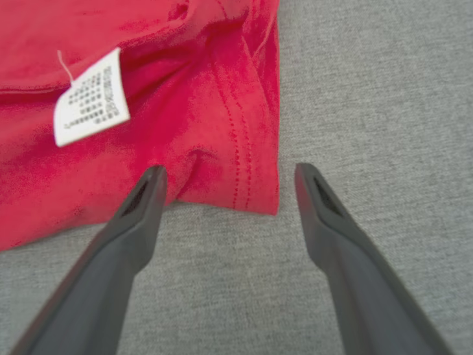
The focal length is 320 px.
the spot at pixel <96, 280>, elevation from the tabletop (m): 0.07
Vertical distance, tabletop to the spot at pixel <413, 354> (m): 0.07
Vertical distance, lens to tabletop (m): 0.14
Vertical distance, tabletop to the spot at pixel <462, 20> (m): 0.00
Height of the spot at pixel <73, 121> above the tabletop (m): 0.05
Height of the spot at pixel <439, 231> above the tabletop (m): 0.00
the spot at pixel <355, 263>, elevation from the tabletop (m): 0.06
